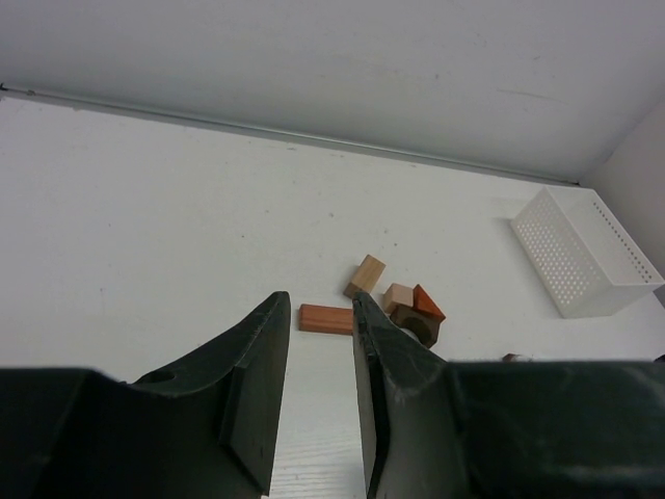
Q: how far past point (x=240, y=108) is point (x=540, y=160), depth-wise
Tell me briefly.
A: The additional distance from the camera to point (x=540, y=160), beyond point (x=240, y=108), is 8.3 inches.
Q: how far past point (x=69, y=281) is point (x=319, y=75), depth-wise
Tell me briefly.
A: The additional distance from the camera to point (x=319, y=75), beyond point (x=69, y=281), is 9.8 inches.
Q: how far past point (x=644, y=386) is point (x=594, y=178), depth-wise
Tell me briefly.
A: The additional distance from the camera to point (x=594, y=178), beyond point (x=644, y=386), is 37.3 inches.
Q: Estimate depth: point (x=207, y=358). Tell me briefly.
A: The camera sees point (x=207, y=358) at a depth of 3.4 inches.
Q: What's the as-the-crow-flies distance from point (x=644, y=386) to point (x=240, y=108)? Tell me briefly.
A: The direct distance between point (x=644, y=386) and point (x=240, y=108) works out to 29.8 inches.
